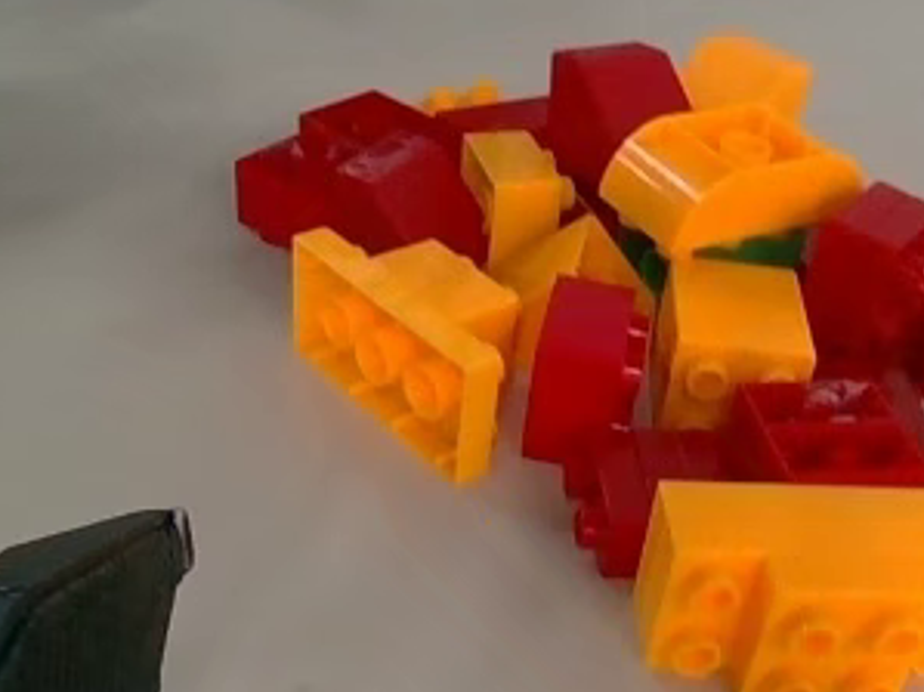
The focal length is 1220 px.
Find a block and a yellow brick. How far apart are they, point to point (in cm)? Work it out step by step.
Block: at (808, 597), depth ≈ 20.5 cm
Yellow brick: at (733, 329), depth ≈ 26.8 cm
Offset across the image ≈ 5.3 cm
Depth offset = 26.8 - 20.5 = 6.3 cm
Distance = sqrt(offset across the image^2 + depth offset^2) = sqrt(5.3^2 + 6.3^2) = 8.2 cm
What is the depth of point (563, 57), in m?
0.310
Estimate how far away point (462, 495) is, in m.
0.260
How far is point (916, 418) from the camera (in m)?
0.276
